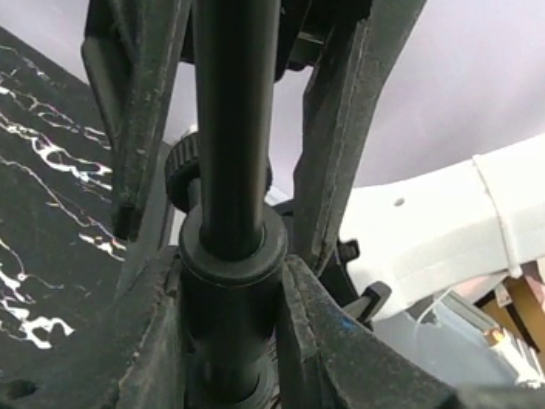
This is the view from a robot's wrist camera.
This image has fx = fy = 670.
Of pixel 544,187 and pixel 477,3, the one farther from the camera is pixel 477,3.
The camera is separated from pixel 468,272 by 14.7 in.
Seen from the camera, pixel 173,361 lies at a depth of 4.6 in.
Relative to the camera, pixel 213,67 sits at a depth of 3.3 in.
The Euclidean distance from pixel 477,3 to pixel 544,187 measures 12.1 in.
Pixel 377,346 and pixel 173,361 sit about 1.6 in from each other.
